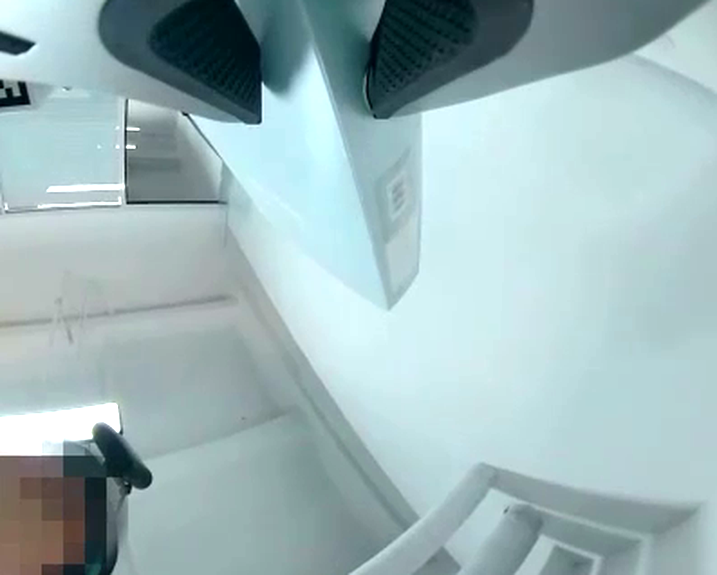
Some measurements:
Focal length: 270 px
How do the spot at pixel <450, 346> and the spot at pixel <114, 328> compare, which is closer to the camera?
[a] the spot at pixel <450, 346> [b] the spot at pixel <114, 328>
a
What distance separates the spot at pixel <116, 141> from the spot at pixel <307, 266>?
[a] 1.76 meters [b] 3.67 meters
a
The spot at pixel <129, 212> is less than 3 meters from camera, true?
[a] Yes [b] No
a
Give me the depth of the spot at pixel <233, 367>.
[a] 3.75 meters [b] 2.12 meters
b
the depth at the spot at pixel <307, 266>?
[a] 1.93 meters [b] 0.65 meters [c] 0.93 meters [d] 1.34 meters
d
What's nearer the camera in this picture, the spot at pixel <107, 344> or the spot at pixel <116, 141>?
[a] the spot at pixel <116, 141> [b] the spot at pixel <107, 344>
a
